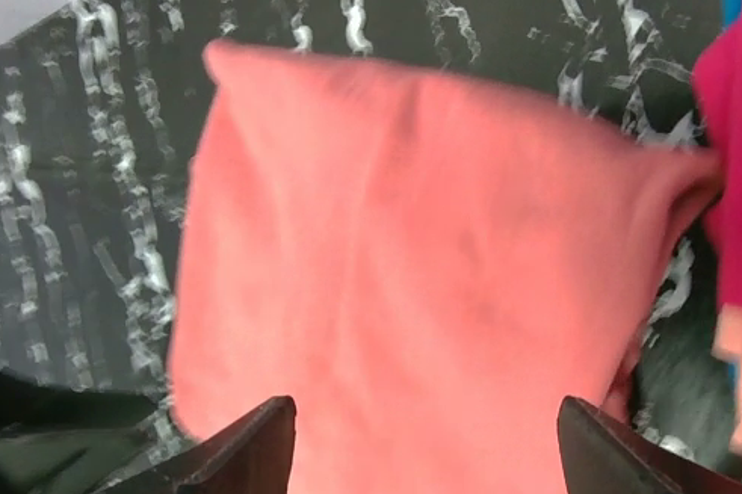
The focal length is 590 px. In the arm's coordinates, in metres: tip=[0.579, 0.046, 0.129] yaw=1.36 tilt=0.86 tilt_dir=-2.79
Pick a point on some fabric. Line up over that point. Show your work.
Fabric: at (423, 254)
Where the gripper would land: (538, 354)
Error right in the image ≈ -0.050 m
Error up in the image ≈ 0.034 m
Image right, in the arm's axes = (cos(yaw), sin(yaw)) = (cos(1.36), sin(1.36)) = (0.209, 0.978)
Image up, in the arm's axes = (-sin(yaw), cos(yaw)) = (-0.978, 0.209)
Move = error right × image right + error up × image up = -0.050 × (0.209, 0.978) + 0.034 × (-0.978, 0.209) = (-0.044, -0.042) m
New position = tip + move = (0.579, 0.046) + (-0.044, -0.042) = (0.535, 0.004) m
Distance to move = √((-0.044)² + (-0.042)²) = 0.061 m
Already lined up (within 0.02 m)? 0.061 ≥ 0.02, so no
